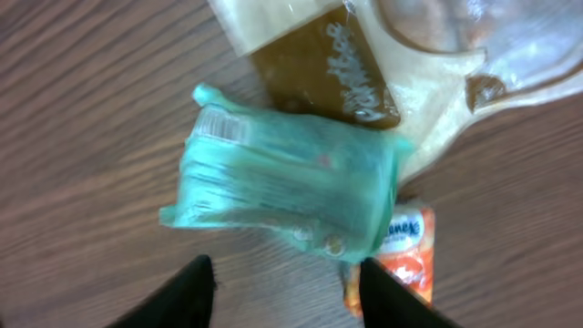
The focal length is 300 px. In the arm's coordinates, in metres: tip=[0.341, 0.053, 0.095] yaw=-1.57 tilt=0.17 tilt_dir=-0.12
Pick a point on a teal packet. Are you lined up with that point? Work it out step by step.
Teal packet: at (290, 173)
Spot straight below the gripper: (286, 195)
Gap right in the image ≈ 0.002 m
Gap up in the image ≈ 0.012 m
Image right, in the arm's axes = (cos(yaw), sin(yaw)) = (cos(-1.57), sin(-1.57)) = (0.001, -1.000)
Image up, in the arm's axes = (-sin(yaw), cos(yaw)) = (1.000, 0.001)
Move = gap right × image right + gap up × image up = 0.002 × (0.001, -1.000) + 0.012 × (1.000, 0.001) = (0.012, -0.002) m
Target = tip + move = (0.341, 0.053) + (0.012, -0.002) = (0.353, 0.051) m
Length of the move = √(0.012² + (-0.002)²) = 0.012 m
Lined up (within 0.02 m)? 0.012 < 0.02, so yes
